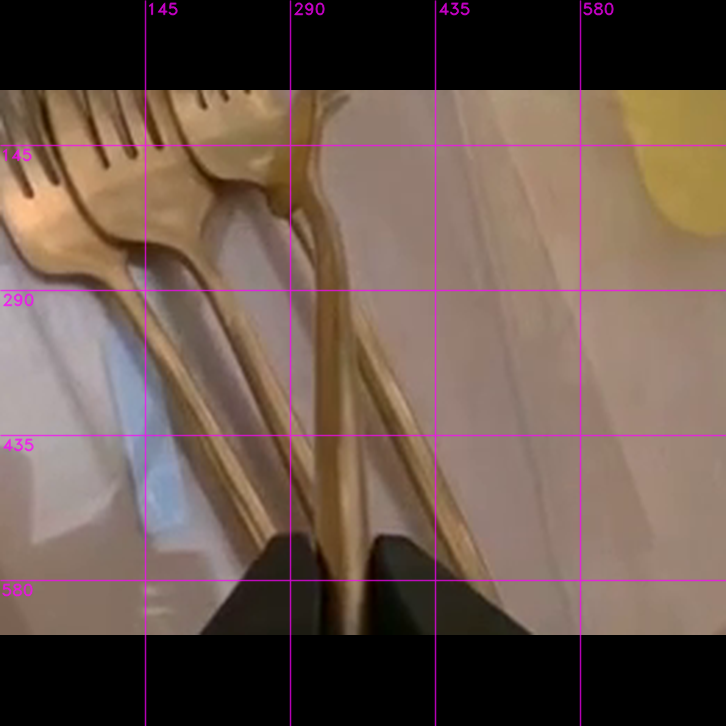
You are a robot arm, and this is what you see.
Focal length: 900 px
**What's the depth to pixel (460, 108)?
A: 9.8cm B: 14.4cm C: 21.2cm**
C

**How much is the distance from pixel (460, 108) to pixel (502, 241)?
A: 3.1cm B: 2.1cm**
A

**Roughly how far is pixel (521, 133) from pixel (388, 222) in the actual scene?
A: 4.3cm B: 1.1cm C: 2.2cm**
A

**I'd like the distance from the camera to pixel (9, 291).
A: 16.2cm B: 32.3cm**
A

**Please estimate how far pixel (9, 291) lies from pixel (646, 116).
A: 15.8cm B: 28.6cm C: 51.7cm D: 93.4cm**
A

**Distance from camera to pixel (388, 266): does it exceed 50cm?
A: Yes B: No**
B

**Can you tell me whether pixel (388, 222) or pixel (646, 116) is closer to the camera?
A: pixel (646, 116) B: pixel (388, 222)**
B

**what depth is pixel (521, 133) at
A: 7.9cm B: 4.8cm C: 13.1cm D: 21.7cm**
D

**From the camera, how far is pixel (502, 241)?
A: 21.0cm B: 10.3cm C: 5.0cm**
A

